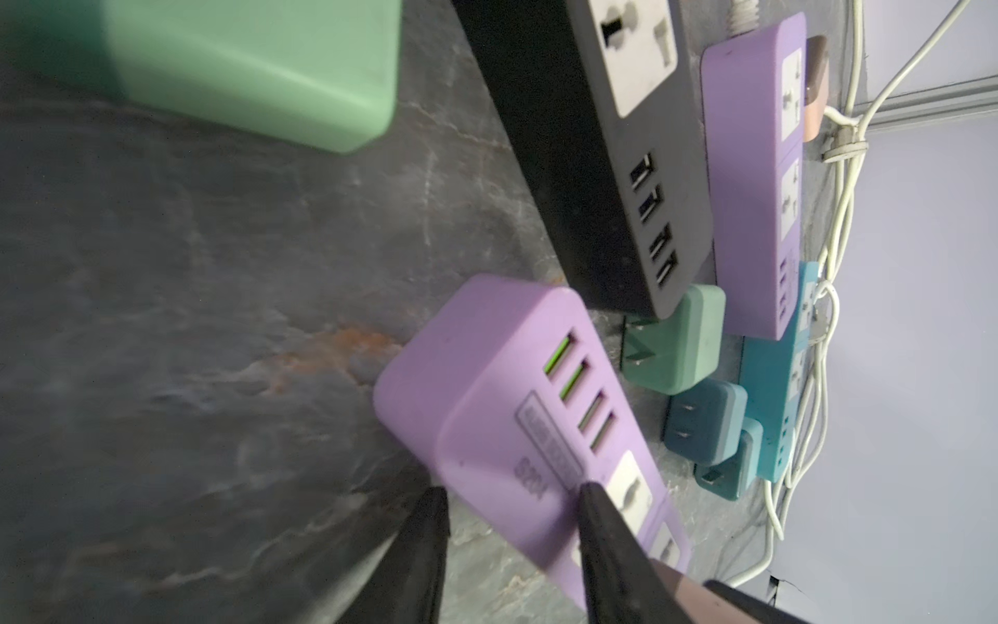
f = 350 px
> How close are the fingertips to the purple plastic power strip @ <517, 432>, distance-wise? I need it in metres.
Distance is 0.031 m.
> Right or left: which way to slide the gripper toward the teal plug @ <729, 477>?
Right for the teal plug @ <729, 477>.
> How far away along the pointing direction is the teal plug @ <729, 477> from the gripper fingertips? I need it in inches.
The teal plug @ <729, 477>: 3.5 in.
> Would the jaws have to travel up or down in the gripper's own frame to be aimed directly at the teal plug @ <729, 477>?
Move down.
